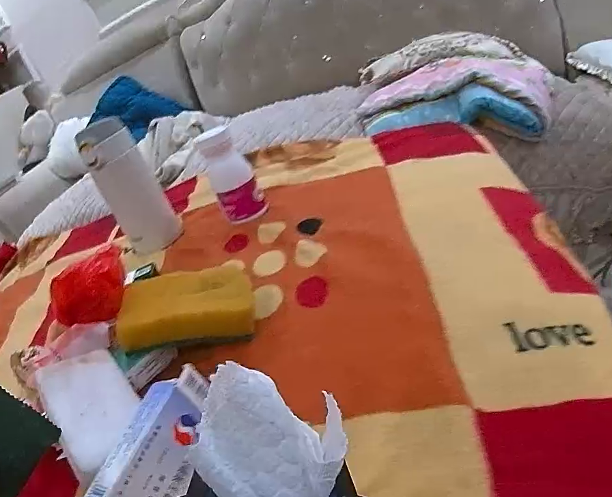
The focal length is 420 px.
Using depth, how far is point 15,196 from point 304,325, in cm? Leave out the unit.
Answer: 185.3
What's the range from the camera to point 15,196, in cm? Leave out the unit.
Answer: 158.1
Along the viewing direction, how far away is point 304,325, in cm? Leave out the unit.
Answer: 29.1
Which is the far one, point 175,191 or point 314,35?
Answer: point 314,35
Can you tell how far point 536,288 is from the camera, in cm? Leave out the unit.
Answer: 25.6
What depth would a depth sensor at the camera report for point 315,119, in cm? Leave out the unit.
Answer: 115.6
